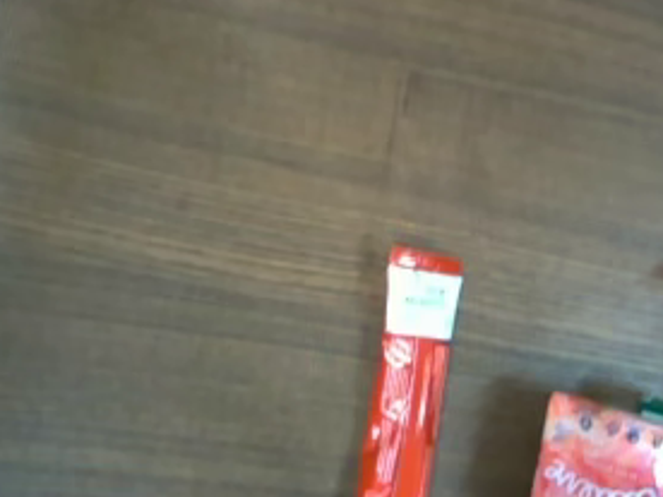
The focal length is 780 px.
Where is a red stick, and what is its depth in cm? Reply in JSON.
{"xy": [404, 442], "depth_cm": 29.3}
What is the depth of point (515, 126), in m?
0.327
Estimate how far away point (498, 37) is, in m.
0.330
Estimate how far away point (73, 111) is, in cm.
28.9
